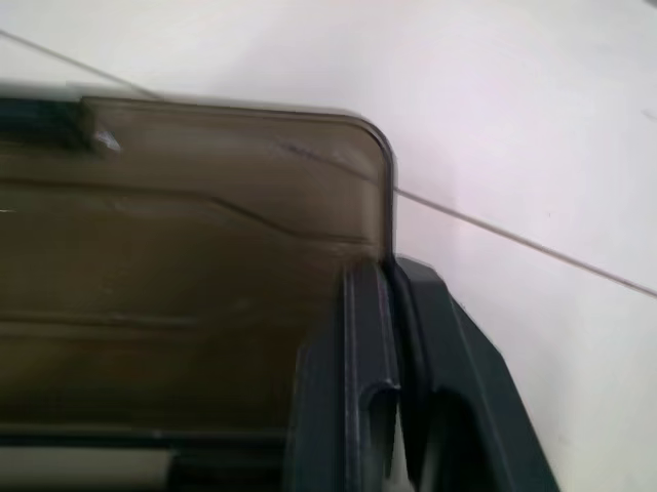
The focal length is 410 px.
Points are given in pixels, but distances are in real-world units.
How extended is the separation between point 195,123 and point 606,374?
0.142 metres

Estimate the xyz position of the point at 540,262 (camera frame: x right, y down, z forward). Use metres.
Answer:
(0.070, 0.006, 0.129)

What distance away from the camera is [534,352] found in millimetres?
114

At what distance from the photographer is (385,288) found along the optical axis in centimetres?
7.5

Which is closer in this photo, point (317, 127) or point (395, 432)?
point (395, 432)

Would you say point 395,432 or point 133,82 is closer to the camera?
point 395,432

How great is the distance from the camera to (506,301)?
12.1cm

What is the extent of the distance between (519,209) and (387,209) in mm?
54

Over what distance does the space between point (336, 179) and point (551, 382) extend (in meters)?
0.082

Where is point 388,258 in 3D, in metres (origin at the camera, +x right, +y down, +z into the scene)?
(0.015, 0.003, 0.091)

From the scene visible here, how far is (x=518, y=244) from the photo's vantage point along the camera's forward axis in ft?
0.432

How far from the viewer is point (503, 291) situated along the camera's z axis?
0.122 metres

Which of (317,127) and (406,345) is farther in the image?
(317,127)

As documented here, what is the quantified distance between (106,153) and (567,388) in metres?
0.148

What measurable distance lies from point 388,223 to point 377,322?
2.10 inches

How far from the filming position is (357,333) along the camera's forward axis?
2.55 inches

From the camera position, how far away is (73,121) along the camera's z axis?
0.122 m

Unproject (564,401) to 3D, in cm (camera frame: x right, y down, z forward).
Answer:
(6.5, 4.2, 10.9)

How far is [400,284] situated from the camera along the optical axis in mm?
75

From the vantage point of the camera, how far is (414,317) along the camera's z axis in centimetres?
6.7
